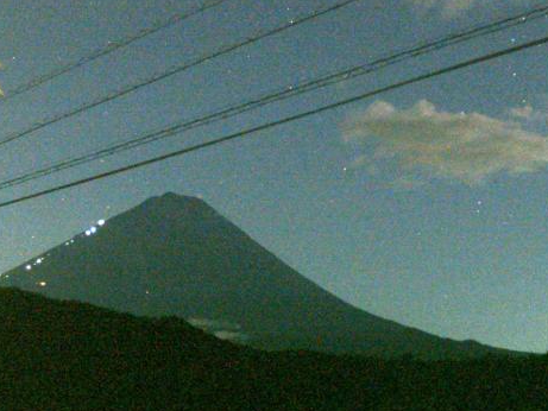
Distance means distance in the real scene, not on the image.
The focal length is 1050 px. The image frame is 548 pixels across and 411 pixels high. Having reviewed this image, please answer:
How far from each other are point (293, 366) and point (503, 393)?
11158 mm

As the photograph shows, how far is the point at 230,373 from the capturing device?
163ft

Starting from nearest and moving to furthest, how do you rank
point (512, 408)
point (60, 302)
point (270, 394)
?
1. point (512, 408)
2. point (270, 394)
3. point (60, 302)

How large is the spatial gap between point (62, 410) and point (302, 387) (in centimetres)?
1138

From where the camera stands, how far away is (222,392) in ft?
161

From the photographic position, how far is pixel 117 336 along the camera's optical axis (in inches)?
2157

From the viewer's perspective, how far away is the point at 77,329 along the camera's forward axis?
55.9 metres

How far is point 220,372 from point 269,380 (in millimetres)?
2647

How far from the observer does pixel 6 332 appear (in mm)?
55272

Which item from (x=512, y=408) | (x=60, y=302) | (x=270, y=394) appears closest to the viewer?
(x=512, y=408)

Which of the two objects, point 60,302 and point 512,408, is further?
point 60,302

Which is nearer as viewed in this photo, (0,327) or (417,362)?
(417,362)

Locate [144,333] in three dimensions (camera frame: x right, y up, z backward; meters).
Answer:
(-6.80, -6.71, -54.87)

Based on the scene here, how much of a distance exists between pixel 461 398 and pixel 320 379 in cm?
763

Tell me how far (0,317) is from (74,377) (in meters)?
6.99

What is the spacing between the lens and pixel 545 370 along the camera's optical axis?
40252 millimetres

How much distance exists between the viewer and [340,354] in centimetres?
5064

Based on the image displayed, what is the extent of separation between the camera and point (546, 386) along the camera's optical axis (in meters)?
40.0

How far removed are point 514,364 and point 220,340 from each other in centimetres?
1725

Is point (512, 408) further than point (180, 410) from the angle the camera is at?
No

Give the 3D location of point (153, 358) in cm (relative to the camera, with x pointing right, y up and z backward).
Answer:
(-608, -774, -5294)

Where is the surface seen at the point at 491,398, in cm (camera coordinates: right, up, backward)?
(878, -780, -4228)

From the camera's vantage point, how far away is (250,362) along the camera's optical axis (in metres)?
50.1
